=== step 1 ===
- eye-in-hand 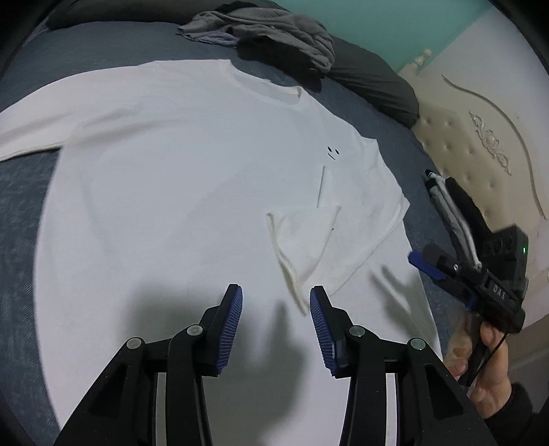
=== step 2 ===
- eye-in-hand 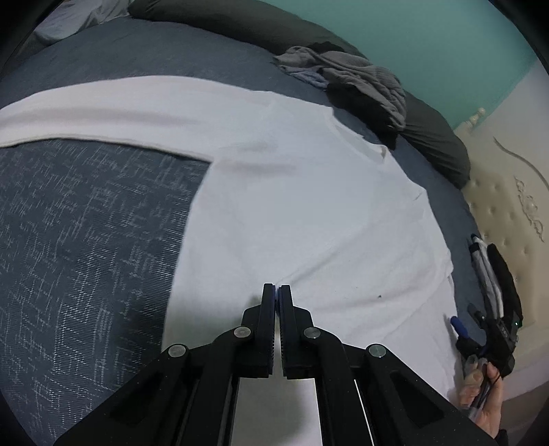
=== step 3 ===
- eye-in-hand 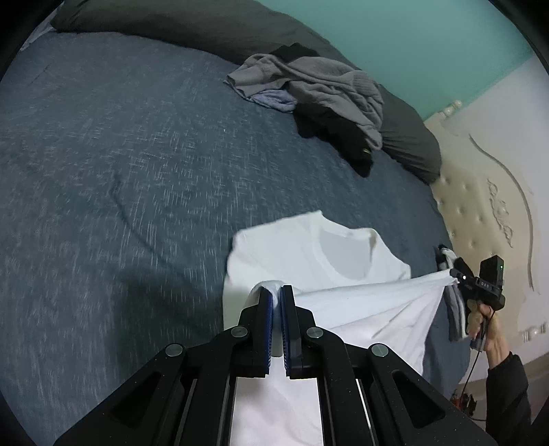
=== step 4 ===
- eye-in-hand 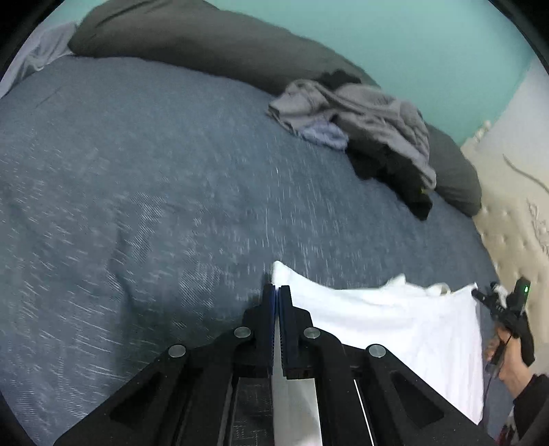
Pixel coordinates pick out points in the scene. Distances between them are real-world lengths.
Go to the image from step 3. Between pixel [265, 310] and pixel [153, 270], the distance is 0.134 m.
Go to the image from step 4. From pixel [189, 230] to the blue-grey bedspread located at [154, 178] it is 0.064 m.
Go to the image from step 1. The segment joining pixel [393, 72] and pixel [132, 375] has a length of 1.270 m.
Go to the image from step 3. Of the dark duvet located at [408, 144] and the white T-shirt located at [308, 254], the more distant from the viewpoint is the dark duvet.
